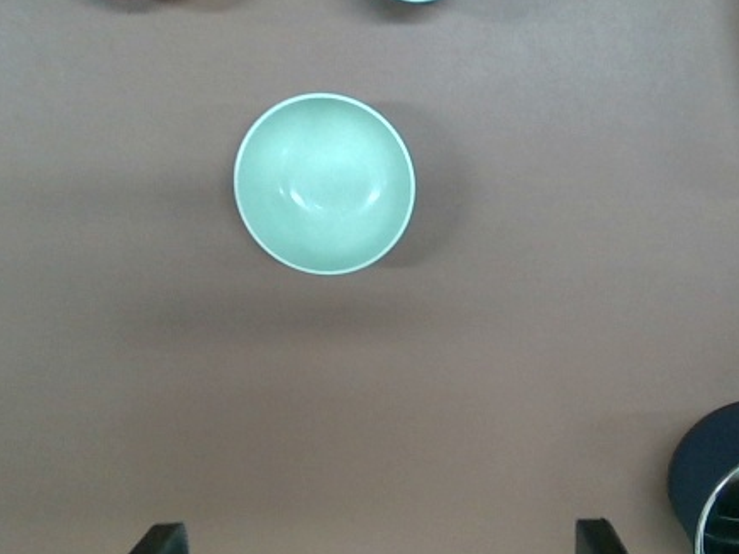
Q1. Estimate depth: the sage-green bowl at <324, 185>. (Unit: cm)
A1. I'd say 53.1 centimetres.

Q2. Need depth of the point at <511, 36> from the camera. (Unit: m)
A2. Around 0.503 metres.

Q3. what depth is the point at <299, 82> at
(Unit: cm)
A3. Somewhere near 53.0 centimetres.

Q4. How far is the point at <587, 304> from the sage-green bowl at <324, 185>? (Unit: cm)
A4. About 24.3 centimetres apart.

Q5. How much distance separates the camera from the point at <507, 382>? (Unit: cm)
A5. It's roughly 57.7 centimetres from the lens.

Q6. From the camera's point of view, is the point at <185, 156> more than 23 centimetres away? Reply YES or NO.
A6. YES

